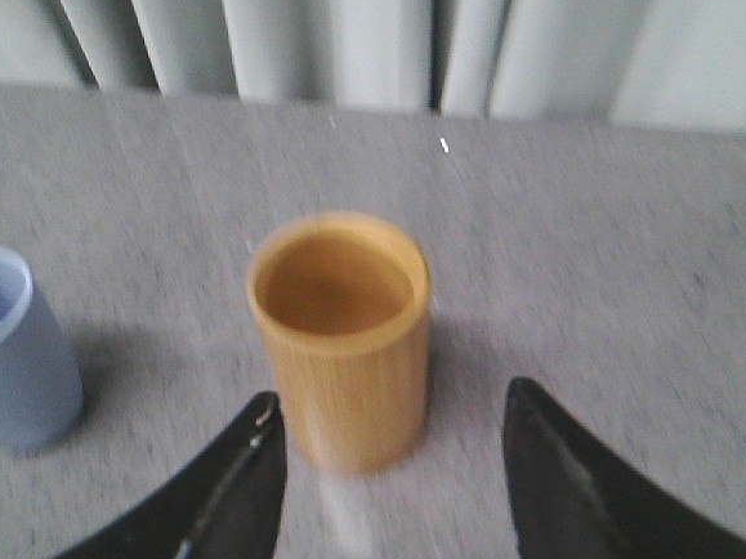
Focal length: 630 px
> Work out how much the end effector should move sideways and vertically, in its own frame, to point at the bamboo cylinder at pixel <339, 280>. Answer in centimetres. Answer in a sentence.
The in-plane displacement from the gripper axis to the bamboo cylinder at pixel <339, 280> amounts to 3.0 centimetres to the left and 5.4 centimetres down.
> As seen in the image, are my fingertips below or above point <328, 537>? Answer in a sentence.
In the image, the fingertips are above point <328, 537>.
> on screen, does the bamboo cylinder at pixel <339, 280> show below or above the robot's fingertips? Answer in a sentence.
The bamboo cylinder at pixel <339, 280> appears above the robot's fingertips in the picture.
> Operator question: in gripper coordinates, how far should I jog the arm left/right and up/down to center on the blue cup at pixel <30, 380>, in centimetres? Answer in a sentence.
Aligning the claw with the blue cup at pixel <30, 380> in gripper coordinates takes 18.2 centimetres to the left and 9.7 centimetres down.
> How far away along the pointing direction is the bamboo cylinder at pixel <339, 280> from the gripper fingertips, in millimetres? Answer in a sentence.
The approach depth from the fingertips to the bamboo cylinder at pixel <339, 280> is about 204 millimetres.
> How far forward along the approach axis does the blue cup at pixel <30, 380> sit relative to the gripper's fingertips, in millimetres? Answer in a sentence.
The axial distance from the jaws to the blue cup at pixel <30, 380> is 177 millimetres.
